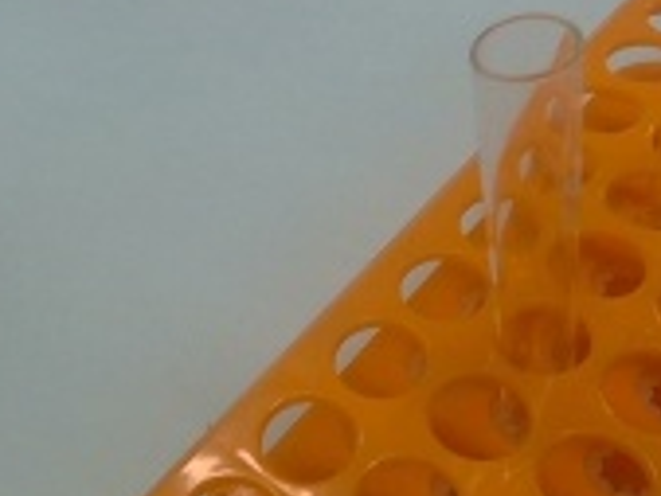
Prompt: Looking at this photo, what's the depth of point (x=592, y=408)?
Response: ~6 inches

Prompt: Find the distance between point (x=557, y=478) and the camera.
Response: ~6 inches

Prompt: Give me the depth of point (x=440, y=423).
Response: ~6 inches

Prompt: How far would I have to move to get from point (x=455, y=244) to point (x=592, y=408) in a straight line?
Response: ~2 inches

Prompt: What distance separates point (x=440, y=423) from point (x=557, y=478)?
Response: ~1 inch

